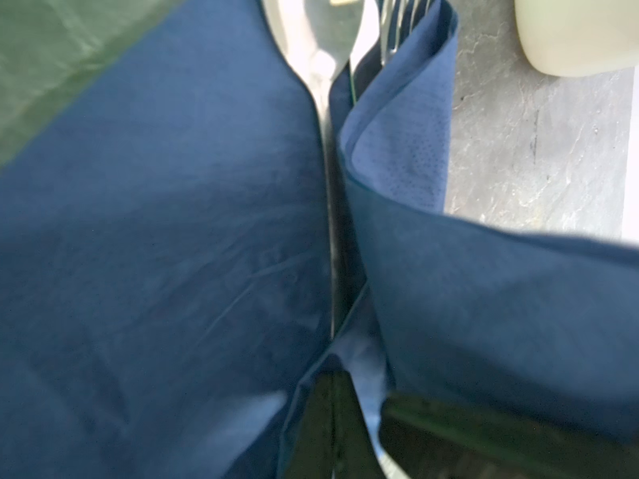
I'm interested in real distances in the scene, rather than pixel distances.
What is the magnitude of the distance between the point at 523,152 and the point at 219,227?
0.664 feet

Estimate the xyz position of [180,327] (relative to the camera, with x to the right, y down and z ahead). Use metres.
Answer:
(-0.036, 0.021, 0.070)

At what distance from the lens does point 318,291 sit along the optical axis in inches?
3.67

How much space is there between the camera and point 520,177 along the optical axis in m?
0.18

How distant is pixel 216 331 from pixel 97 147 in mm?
50

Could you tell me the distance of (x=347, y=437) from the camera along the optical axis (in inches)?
2.59

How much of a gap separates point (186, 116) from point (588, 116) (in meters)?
0.36

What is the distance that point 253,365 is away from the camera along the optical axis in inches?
3.24

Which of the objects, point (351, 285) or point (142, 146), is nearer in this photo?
point (142, 146)

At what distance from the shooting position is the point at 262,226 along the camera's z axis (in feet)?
0.26

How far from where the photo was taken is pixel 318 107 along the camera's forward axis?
8.5 centimetres

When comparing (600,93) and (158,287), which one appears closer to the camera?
(158,287)

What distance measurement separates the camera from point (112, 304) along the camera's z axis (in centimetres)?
6.3

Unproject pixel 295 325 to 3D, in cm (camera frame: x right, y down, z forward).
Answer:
(-0.8, 2.6, 8.9)

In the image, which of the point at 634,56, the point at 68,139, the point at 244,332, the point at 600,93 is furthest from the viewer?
the point at 600,93

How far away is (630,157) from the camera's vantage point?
387 millimetres

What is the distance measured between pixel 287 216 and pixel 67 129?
5.2 cm
